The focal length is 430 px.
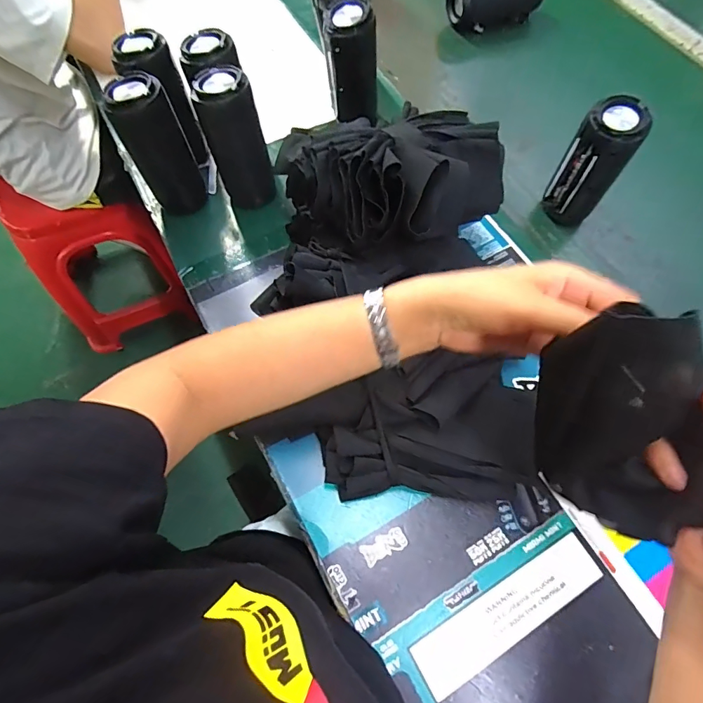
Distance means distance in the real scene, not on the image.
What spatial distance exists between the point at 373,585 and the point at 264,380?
0.21m

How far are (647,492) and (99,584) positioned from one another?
308mm

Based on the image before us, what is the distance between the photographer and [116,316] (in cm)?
112.2

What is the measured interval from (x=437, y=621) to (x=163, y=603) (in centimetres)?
25.8

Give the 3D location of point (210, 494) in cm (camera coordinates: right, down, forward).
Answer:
(-35.2, 35.7, 107.7)

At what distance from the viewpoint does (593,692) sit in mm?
350

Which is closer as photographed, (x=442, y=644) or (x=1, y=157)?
(x=442, y=644)

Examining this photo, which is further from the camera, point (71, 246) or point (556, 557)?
point (71, 246)

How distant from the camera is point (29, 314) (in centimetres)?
120.7

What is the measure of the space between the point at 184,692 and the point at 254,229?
0.51m

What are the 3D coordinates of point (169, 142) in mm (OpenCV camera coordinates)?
(-196, -224, 463)

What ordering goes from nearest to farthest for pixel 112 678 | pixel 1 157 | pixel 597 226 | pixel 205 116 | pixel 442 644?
1. pixel 112 678
2. pixel 442 644
3. pixel 205 116
4. pixel 597 226
5. pixel 1 157

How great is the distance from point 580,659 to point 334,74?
2.126 feet

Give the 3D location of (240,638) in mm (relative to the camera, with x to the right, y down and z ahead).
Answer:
(-54, 141, 211)

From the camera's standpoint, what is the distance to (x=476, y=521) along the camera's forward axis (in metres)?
0.40

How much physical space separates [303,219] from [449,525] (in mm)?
339

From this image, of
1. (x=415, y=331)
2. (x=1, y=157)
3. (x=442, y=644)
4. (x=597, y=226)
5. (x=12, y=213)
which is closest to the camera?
(x=415, y=331)

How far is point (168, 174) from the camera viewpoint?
0.49 meters

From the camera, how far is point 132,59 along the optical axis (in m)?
0.44

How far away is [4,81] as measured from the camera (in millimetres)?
661

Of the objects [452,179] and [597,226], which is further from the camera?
[597,226]

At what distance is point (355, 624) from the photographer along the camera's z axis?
0.36 meters

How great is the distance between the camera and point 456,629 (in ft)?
1.20
